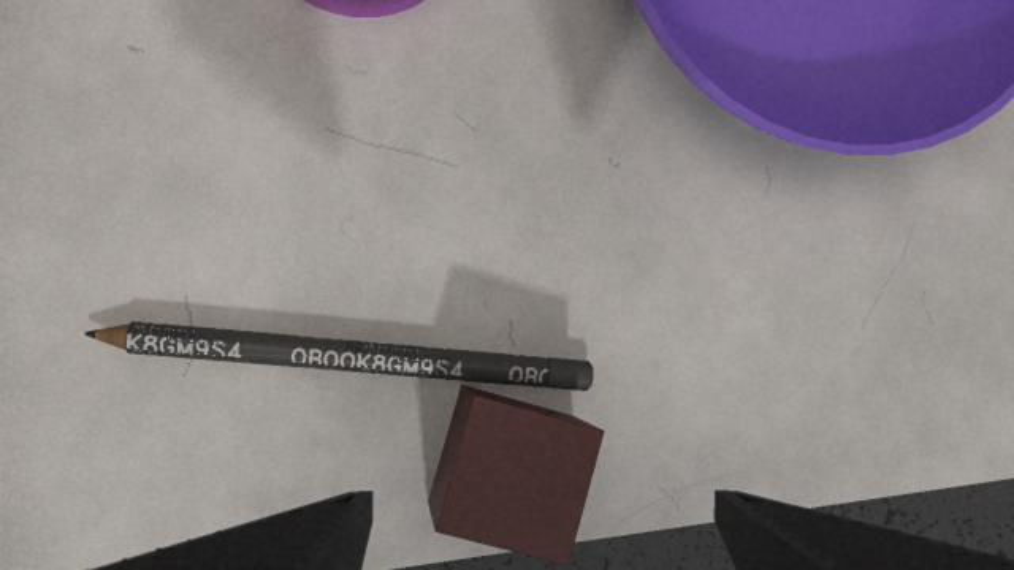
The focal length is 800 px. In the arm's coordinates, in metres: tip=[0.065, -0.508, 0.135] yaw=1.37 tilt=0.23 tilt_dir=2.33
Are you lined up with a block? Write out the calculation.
Block: at (514, 475)
Spot straight below the gripper: (503, 459)
Gap right in the image: about 0.003 m
Gap up in the image: about -0.005 m
Image right, in the arm's axes = (cos(yaw), sin(yaw)) = (cos(1.37), sin(1.37)) = (0.199, 0.980)
Image up, in the arm's axes = (-sin(yaw), cos(yaw)) = (-0.980, 0.199)
Move = gap right * image right + gap up * image up = 0.003 * (0.199, 0.980) + (-0.005) * (-0.980, 0.199) = (0.005, 0.002) m
Goal = tip + move = (0.065, -0.508) + (0.005, 0.002) = (0.070, -0.506) m
Length of the move = sqrt(0.005^2 + 0.002^2) = 0.005 m
Lined up (within 0.02 m)? 0.005 < 0.02, so yes
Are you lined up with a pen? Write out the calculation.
Pen: at (346, 355)
Spot straight below the gripper: (503, 459)
Gap right in the image: about -0.041 m
Gap up in the image: about 0.025 m
Image right, in the arm's axes = (cos(yaw), sin(yaw)) = (cos(1.37), sin(1.37)) = (0.199, 0.980)
Image up, in the arm's axes = (-sin(yaw), cos(yaw)) = (-0.980, 0.199)
Move = gap right * image right + gap up * image up = -0.041 * (0.199, 0.980) + 0.025 * (-0.980, 0.199) = (-0.033, -0.035) m
Goal = tip + move = (0.065, -0.508) + (-0.033, -0.035) = (0.032, -0.543) m
Length of the move = sqrt((-0.033)^2 + (-0.035)^2) = 0.048 m
Lined up (within 0.02 m)? 0.048 >= 0.02, so no
